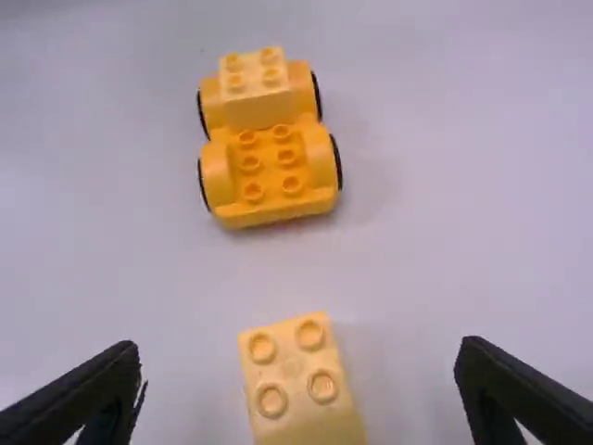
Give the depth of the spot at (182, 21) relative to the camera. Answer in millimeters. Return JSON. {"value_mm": 275}
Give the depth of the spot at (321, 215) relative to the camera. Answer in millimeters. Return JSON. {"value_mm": 169}
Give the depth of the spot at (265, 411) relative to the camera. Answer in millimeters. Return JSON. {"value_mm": 106}
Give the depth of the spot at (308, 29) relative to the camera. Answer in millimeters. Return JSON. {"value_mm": 255}
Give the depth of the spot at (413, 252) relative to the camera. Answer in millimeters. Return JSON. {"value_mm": 155}
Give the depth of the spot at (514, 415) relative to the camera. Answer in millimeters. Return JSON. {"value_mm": 71}
